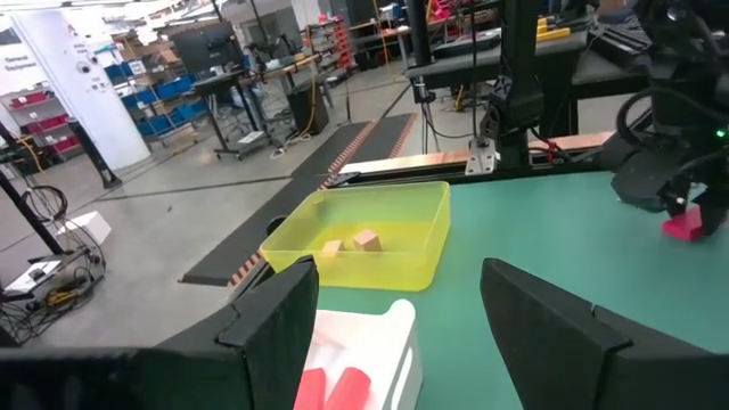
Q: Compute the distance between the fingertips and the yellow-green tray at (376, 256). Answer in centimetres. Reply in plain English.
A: 35.7 cm away.
